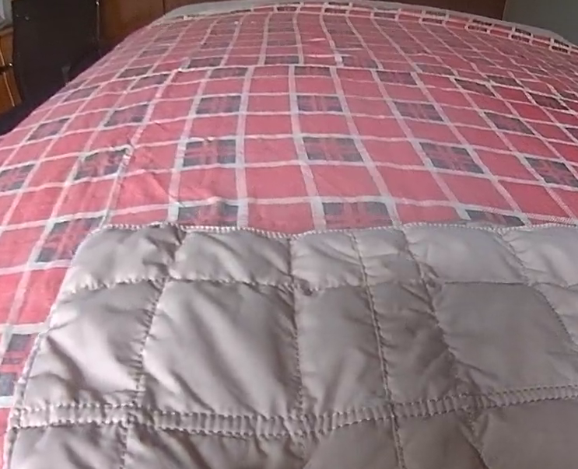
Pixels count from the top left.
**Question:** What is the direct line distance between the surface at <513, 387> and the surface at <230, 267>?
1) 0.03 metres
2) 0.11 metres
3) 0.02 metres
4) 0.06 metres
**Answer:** 2) 0.11 metres

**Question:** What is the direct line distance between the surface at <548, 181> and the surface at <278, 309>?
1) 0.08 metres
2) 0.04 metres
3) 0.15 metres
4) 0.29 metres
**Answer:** 4) 0.29 metres

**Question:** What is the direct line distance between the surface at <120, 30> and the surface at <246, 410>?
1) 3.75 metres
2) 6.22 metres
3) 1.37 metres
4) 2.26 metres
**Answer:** 4) 2.26 metres

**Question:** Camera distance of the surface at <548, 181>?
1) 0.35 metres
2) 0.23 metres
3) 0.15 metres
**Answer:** 1) 0.35 metres

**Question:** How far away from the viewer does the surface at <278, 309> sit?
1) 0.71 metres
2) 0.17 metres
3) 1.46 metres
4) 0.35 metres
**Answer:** 2) 0.17 metres

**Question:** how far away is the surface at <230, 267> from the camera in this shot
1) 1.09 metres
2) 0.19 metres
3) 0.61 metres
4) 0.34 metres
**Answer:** 2) 0.19 metres

